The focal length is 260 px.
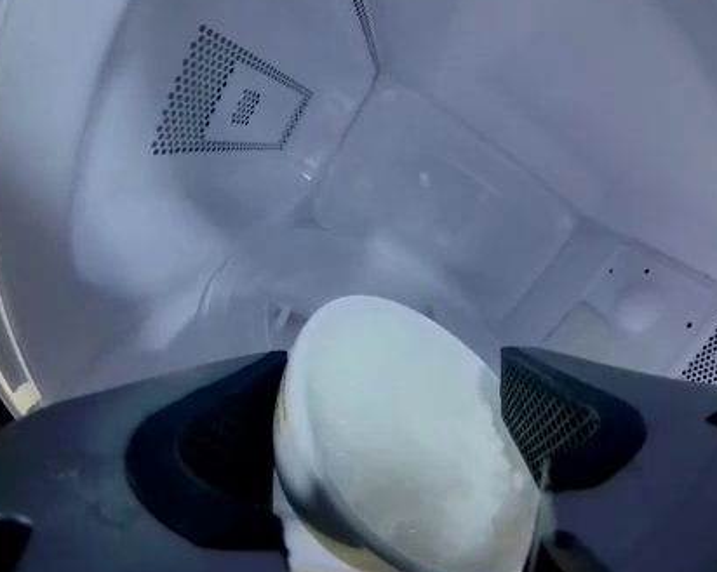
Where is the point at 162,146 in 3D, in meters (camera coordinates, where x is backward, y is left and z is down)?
(-0.089, 0.085, -0.053)

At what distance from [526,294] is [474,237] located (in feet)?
0.320

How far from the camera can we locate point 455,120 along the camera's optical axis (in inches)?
8.04

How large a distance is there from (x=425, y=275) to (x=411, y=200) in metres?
0.084

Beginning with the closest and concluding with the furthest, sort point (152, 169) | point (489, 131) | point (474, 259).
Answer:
point (152, 169), point (489, 131), point (474, 259)

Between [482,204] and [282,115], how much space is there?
0.205 m

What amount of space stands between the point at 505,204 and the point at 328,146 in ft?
0.623

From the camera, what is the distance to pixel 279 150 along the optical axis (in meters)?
0.173

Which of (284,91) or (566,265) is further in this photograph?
(566,265)

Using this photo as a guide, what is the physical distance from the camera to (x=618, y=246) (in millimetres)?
173

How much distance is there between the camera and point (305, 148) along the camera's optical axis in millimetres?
200

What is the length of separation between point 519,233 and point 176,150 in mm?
297

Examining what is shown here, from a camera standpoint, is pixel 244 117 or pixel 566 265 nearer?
pixel 244 117

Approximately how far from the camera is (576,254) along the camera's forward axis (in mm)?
219

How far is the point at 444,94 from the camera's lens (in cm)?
17.9

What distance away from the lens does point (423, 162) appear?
23.1 centimetres

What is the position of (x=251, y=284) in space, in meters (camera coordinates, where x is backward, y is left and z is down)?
(-0.161, 0.066, 0.000)

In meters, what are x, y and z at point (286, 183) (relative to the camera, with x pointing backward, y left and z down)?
(-0.208, 0.063, -0.084)

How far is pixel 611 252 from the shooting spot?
0.179 m

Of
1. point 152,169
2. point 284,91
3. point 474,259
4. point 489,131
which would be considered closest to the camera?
point 152,169

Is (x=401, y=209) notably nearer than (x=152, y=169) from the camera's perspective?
No

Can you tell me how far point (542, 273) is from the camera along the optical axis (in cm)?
25.8

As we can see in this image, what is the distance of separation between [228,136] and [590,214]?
0.312 metres
